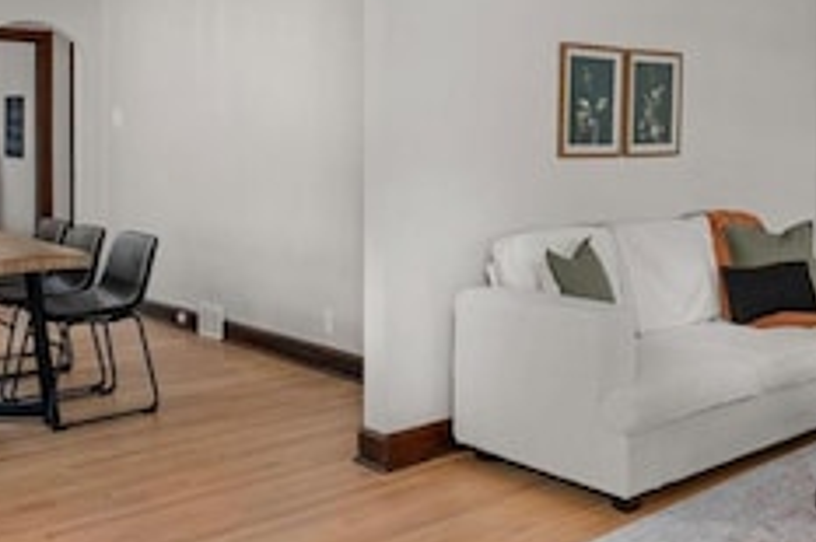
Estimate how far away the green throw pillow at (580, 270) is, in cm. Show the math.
Edges: (582, 237), (604, 303)
True span ≈ 29.4 cm
Span in pixels = √((604 − 582)² + (303 − 237)²) = 70 px
Focal length ≈ 1070 px
Depth = focal length × true span ÷ span in pixels = 1070 × 29.4 ÷ 70 = 449.4 cm
